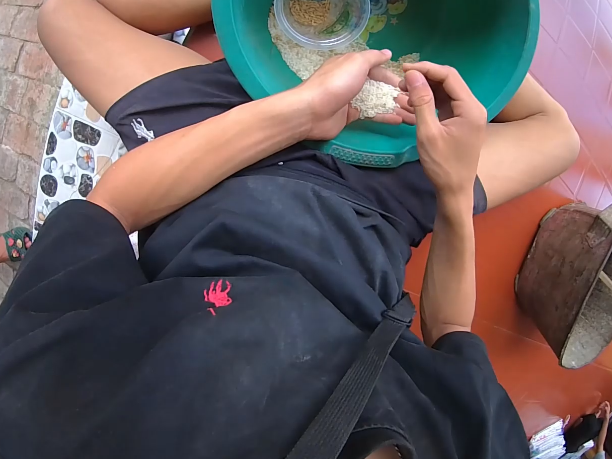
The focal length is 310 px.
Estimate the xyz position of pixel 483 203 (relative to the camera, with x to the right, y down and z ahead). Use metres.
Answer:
(0.247, -0.036, 0.380)

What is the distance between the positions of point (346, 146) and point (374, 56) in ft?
0.34

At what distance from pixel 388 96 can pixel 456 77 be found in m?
0.10

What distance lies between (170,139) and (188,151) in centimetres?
2.3

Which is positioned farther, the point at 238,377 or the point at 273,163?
the point at 273,163

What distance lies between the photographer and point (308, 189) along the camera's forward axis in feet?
0.94

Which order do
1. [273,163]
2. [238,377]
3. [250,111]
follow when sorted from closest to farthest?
1. [238,377]
2. [250,111]
3. [273,163]

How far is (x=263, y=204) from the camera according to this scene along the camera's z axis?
0.917ft

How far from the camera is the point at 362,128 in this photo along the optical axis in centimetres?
33.1

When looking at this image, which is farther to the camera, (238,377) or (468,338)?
(468,338)

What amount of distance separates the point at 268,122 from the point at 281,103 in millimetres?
21

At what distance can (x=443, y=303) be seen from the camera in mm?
358

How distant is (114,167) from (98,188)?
30 millimetres

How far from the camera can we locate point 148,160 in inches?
10.26

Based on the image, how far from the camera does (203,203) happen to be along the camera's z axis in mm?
292

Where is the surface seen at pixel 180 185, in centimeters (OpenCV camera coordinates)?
(-11.8, -4.2, 27.3)

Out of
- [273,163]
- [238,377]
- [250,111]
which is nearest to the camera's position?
[238,377]

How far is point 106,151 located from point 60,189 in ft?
0.57

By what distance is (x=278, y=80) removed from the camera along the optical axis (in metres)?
0.33

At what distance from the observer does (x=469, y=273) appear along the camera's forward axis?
33.5 centimetres

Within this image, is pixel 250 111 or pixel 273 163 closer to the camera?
pixel 250 111

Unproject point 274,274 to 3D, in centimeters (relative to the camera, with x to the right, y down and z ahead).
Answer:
(-2.7, 3.9, 26.2)

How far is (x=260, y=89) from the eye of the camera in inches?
10.93
